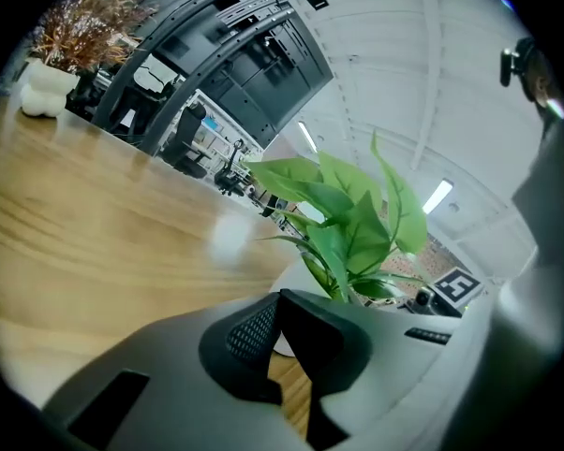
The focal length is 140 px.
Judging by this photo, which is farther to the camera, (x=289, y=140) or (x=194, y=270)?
(x=289, y=140)

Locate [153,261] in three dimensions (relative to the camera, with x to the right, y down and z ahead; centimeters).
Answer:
(-11.9, 3.4, 10.2)

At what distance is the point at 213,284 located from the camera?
13.7 centimetres

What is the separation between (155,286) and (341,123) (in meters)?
3.553

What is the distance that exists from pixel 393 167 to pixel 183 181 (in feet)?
11.737

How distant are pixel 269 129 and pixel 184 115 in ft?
4.527

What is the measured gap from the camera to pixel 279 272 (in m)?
0.266

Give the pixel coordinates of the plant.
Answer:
(352, 215)

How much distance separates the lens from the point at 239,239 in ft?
0.872

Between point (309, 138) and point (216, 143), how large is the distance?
91.00 inches

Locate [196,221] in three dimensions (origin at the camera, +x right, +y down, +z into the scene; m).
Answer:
(-0.138, -0.007, 0.206)

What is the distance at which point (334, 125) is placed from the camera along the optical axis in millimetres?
2681

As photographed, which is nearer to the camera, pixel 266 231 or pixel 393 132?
pixel 266 231

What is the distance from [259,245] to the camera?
303 mm

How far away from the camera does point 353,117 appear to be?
84.33 inches

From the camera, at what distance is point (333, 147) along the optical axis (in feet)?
11.200

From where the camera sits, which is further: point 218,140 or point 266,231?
point 218,140

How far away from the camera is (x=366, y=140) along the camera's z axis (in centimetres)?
243.0
